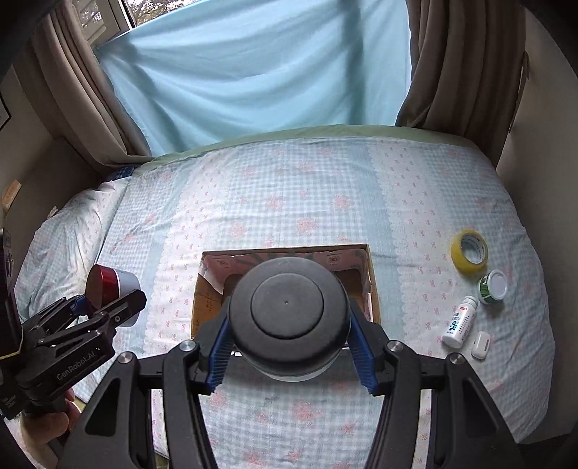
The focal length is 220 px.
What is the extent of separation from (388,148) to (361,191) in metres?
0.21

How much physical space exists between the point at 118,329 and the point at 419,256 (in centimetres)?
80.8

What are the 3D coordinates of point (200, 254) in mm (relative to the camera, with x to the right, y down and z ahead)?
(-224, 19, 531)

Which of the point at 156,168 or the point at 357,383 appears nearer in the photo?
the point at 357,383

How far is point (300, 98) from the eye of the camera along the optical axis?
78.2 centimetres

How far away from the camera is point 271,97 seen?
2.570 ft

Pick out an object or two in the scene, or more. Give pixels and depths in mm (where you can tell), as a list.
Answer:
- green-labelled small jar (493, 287)
- white bottle (460, 320): 314 mm
- yellow tape roll (468, 248): 406 mm
- black-lidded jar (289, 307): 85 mm

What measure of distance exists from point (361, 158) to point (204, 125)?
0.77 metres

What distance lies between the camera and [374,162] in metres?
0.57

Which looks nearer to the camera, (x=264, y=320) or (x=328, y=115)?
(x=264, y=320)

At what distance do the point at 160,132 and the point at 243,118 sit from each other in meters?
0.48

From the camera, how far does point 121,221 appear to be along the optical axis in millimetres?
672

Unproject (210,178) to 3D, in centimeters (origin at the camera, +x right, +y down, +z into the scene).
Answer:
(-25.6, -22.4, 66.2)

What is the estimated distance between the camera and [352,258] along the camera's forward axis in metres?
0.40

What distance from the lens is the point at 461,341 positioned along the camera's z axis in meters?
0.29

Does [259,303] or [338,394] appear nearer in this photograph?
[259,303]

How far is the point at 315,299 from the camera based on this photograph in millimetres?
86

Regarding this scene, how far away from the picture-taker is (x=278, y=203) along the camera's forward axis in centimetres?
55.9
